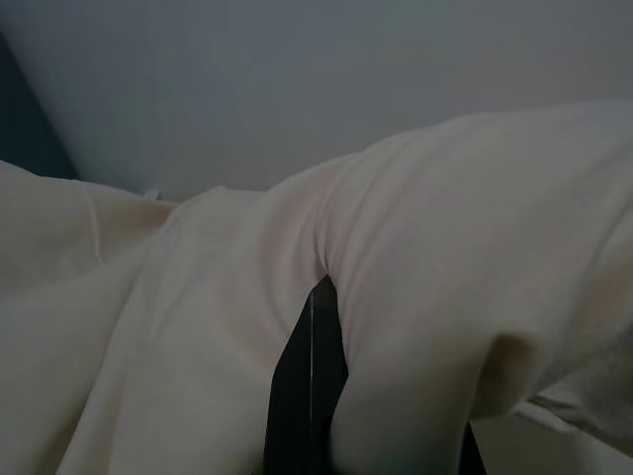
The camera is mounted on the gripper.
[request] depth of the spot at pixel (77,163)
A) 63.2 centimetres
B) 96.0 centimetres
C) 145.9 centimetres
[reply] B
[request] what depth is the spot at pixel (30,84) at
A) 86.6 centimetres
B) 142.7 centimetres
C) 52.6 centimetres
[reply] A
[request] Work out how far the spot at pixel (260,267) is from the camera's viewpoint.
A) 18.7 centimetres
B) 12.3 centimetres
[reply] B
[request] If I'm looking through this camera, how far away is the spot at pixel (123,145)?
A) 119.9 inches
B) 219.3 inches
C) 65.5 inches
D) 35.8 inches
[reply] D
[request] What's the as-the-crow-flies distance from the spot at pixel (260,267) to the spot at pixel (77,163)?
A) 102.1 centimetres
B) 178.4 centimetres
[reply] A
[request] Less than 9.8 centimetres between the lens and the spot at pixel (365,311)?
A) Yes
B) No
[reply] A
